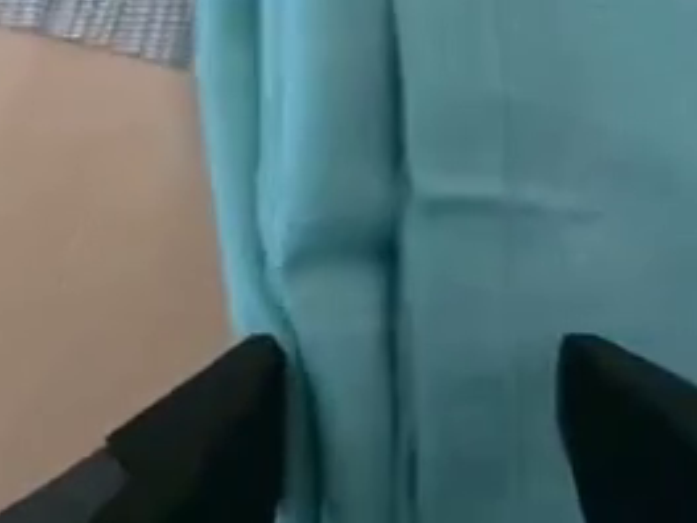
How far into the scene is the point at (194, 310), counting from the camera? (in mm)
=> 127 mm
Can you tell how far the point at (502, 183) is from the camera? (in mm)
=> 133 mm
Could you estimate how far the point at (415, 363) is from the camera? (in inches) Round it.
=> 5 in
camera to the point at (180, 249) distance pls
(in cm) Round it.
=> 13 cm
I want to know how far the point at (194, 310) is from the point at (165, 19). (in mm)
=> 45 mm
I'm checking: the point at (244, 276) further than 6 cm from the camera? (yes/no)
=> Yes
